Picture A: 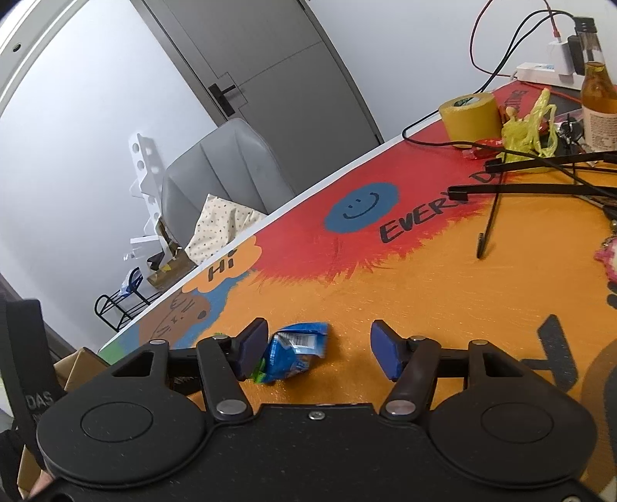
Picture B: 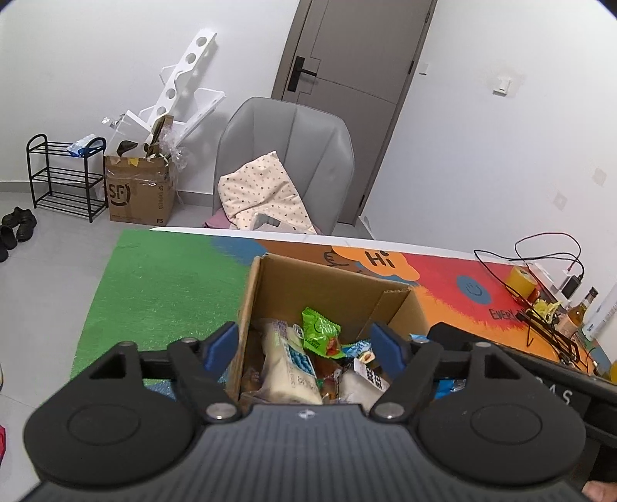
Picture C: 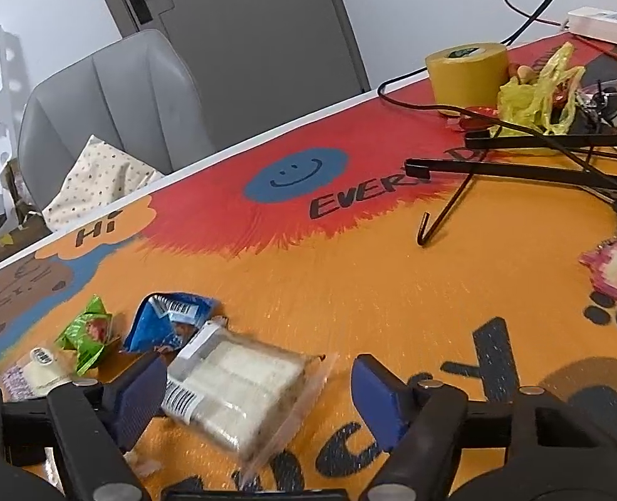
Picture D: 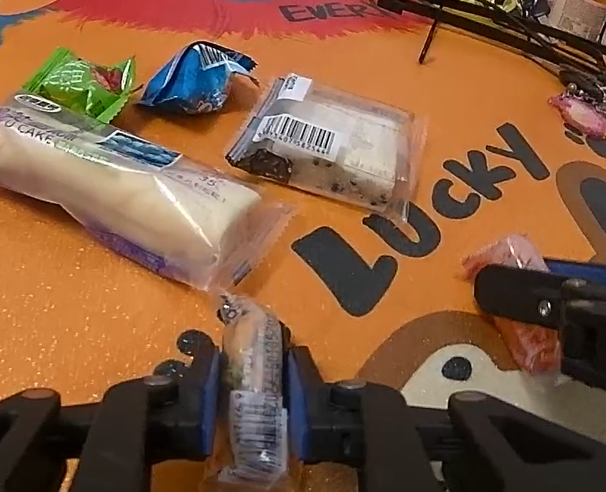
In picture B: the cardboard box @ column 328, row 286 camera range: 26.7 cm.
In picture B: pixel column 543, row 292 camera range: 63.8 cm.
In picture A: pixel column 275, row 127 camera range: 168.1 cm.
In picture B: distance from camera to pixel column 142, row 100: 135.4 cm.
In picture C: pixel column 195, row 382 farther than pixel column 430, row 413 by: 11.6 cm.
